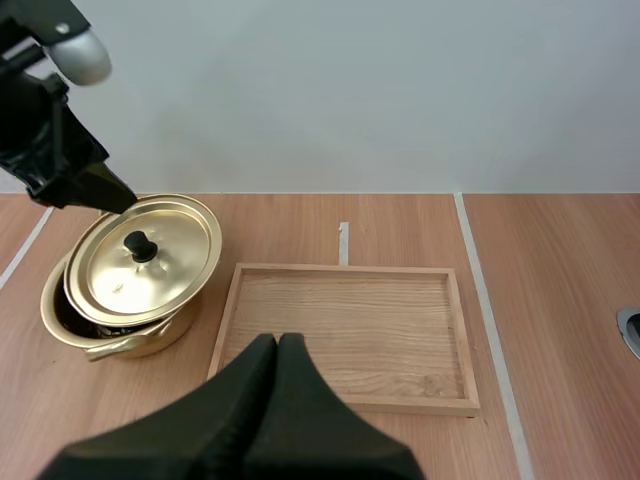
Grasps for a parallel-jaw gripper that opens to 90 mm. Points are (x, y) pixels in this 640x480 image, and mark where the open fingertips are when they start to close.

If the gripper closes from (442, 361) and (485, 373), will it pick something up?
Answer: Yes

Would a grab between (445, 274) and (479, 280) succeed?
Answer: No

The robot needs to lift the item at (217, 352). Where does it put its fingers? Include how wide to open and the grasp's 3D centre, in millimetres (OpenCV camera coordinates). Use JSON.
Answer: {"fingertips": [[345, 259], [346, 291]], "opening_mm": 47, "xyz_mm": [28, 38, 469]}

